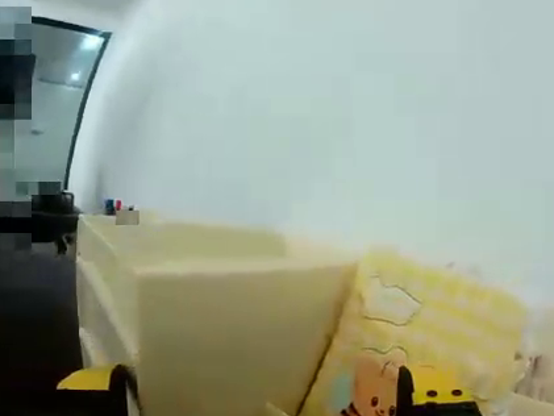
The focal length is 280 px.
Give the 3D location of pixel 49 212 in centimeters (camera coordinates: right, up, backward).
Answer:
(-100.7, 1.5, -93.5)

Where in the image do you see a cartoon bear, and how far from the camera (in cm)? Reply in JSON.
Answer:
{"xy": [367, 407], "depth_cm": 12.3}

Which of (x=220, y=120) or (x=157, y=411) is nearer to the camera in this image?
(x=157, y=411)

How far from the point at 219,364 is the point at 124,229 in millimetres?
107

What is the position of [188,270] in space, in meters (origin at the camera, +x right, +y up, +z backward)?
(-0.029, -0.020, -0.087)

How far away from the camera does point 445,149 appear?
0.205 metres

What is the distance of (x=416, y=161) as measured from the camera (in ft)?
0.728

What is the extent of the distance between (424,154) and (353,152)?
72mm

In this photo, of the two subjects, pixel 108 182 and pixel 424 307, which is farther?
pixel 108 182

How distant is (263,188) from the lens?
1.123 ft

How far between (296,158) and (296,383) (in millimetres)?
234

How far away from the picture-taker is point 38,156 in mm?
1632

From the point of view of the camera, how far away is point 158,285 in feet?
0.255

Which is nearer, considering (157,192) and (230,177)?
(230,177)

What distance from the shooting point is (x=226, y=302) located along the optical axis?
9.9 centimetres

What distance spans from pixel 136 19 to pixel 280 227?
1.634 meters

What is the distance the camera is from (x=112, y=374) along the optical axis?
7.7 cm

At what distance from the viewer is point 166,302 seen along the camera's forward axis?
8.0 cm
